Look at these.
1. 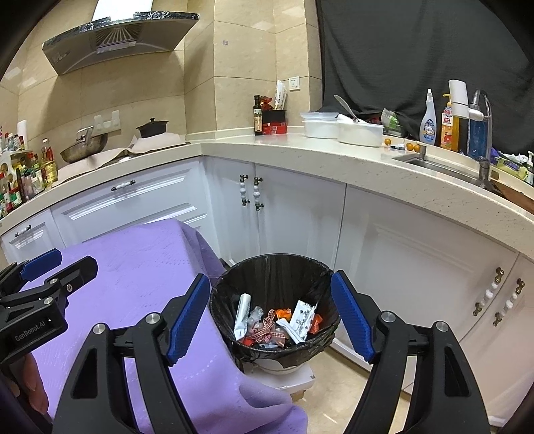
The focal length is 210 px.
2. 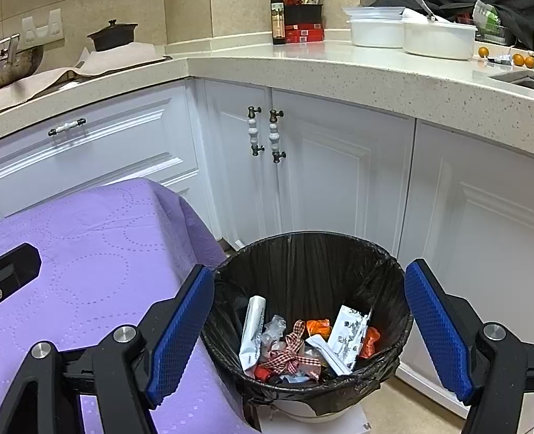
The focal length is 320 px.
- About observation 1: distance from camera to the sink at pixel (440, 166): 51.0 centimeters.
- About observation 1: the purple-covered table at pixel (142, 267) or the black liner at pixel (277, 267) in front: The purple-covered table.
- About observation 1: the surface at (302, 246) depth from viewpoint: 62.0 centimeters.
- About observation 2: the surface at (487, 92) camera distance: 26.3 centimeters.
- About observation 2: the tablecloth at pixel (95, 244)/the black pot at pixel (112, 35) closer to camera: The tablecloth.
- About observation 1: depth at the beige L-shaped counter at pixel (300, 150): 46.1 centimeters.
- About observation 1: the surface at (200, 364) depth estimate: 18.9 centimeters.
